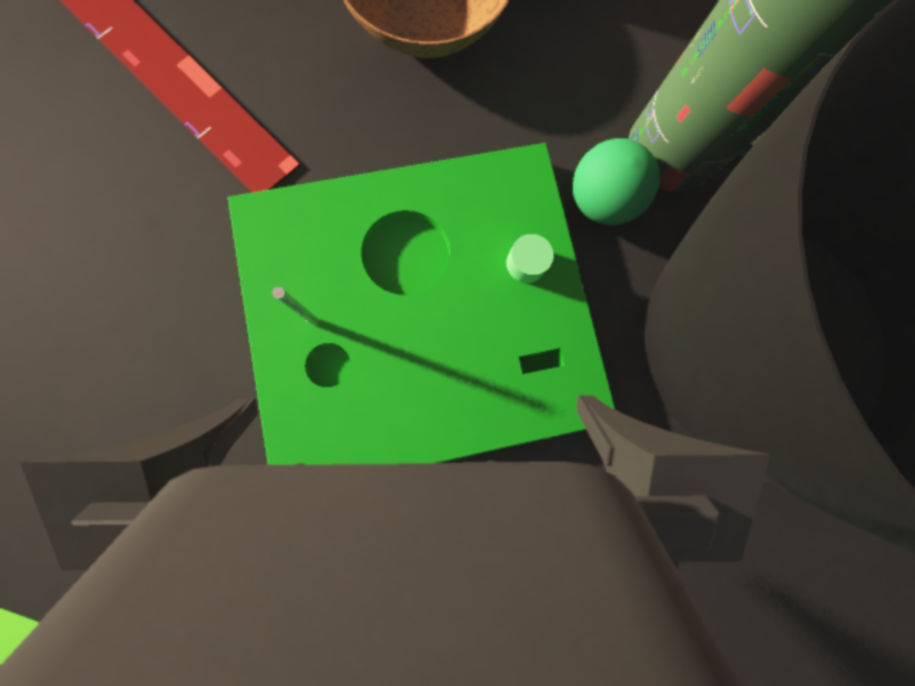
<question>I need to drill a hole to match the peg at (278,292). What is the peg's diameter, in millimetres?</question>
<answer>4 millimeters</answer>
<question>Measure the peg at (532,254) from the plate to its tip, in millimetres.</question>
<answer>14 millimeters</answer>
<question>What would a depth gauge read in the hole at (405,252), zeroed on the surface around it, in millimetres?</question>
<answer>9 millimeters</answer>
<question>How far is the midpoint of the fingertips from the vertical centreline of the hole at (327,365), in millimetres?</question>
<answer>51 millimeters</answer>
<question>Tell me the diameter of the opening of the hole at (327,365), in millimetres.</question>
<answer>22 millimeters</answer>
